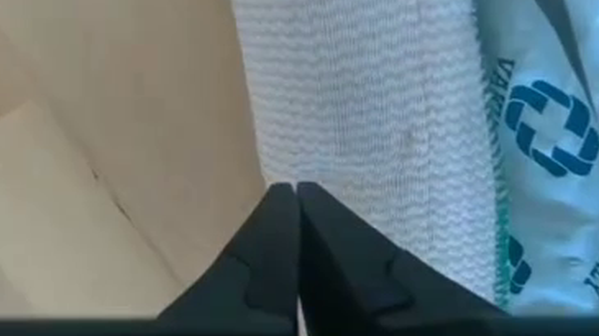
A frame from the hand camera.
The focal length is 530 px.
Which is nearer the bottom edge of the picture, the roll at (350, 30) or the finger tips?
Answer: The finger tips are closer to the bottom edge than the roll at (350, 30).
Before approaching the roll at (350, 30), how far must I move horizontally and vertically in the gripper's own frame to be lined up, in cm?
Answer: Move 1.6 centimeters to the right and 3.4 centimeters up.
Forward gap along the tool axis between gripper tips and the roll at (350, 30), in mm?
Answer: 28 millimeters along the approach axis.
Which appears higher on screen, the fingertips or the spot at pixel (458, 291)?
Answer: The fingertips are higher in the picture.
